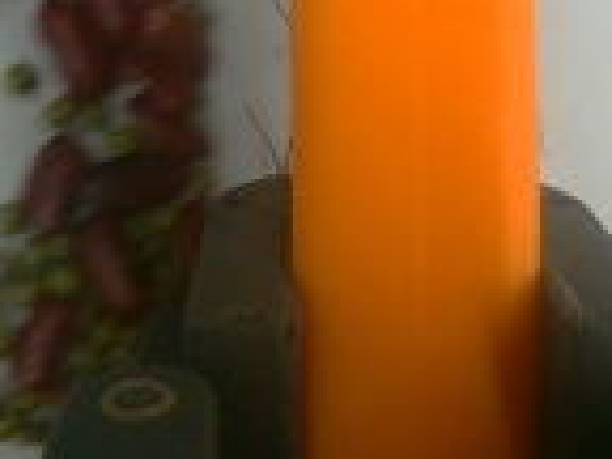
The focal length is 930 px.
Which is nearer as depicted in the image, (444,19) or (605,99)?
(444,19)

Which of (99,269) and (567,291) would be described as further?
(99,269)

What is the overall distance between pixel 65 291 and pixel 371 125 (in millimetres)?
83

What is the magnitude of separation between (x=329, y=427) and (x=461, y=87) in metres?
0.027

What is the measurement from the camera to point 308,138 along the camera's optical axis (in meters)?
0.070

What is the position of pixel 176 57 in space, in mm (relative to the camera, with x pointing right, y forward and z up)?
(-20, 148, 27)

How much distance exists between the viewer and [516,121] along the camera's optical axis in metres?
0.068

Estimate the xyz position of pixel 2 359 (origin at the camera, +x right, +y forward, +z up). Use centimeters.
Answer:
(-4.4, 13.4, -1.9)

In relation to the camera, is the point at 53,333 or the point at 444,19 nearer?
the point at 444,19

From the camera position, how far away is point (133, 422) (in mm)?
62

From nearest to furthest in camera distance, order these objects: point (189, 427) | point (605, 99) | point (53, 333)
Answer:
point (189, 427) < point (53, 333) < point (605, 99)

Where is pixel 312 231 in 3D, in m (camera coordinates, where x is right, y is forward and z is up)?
(0.001, 0.069, 0.000)

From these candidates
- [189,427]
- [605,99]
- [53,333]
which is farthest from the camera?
[605,99]

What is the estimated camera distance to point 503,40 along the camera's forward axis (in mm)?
68

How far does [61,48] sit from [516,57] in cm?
8.9

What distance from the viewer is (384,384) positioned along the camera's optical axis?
0.219 ft

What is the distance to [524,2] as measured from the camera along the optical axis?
0.070 m

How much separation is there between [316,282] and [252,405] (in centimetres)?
1.0

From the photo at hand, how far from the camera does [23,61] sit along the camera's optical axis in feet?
0.452

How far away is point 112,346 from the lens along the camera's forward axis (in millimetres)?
141

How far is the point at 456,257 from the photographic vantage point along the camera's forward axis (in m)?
0.067

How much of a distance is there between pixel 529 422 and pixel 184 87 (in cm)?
9.5
